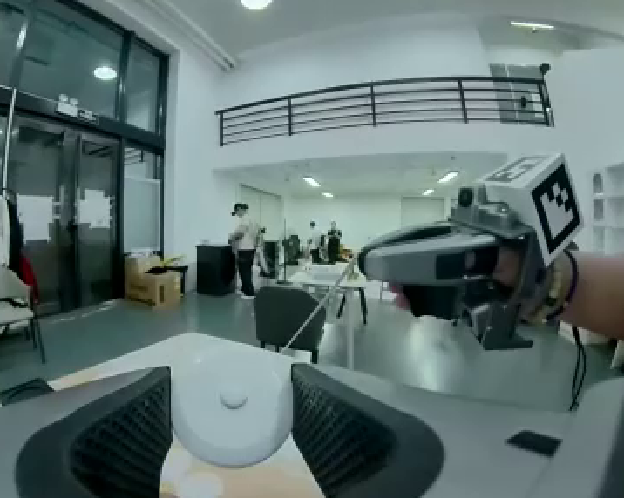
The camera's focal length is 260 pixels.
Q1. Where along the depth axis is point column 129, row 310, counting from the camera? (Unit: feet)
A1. Approximately 9.8 ft.

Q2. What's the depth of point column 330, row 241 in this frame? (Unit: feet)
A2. Approximately 26.6 ft.

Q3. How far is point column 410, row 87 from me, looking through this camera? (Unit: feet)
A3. Approximately 14.8 ft.

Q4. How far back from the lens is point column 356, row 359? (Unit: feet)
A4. Approximately 8.5 ft.

